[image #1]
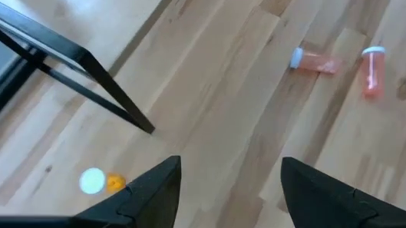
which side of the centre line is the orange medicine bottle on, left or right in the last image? Right.
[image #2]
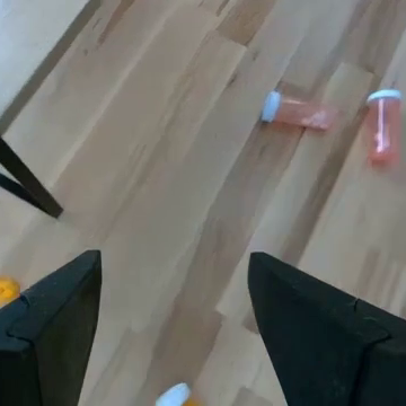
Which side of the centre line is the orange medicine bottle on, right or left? Right.
